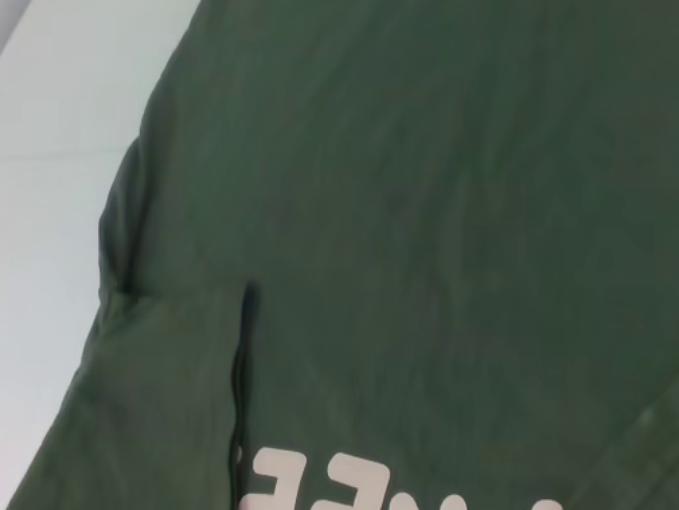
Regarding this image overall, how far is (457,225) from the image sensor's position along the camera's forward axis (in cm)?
36.8

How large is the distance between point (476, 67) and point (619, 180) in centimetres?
11.3

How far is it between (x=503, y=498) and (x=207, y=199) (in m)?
0.263

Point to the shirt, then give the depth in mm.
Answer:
(463, 194), 376 mm

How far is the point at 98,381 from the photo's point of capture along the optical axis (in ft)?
1.493

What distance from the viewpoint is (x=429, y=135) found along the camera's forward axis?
16.04 inches

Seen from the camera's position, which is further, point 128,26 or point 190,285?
point 128,26

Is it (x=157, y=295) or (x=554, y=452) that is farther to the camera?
(x=157, y=295)

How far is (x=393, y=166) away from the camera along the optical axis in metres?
0.411

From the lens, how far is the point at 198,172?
1.644ft

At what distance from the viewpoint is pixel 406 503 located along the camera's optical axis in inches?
12.39

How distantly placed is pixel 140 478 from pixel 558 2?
1.020ft

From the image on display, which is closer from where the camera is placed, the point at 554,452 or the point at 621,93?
the point at 554,452

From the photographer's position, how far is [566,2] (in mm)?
399

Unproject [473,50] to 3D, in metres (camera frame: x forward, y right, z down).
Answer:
(0.420, 0.069, -0.106)

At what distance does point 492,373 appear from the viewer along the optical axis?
1.054 feet

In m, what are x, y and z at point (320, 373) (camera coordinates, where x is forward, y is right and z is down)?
(0.372, -0.009, 0.054)

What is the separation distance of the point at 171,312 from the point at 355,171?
12.8 cm
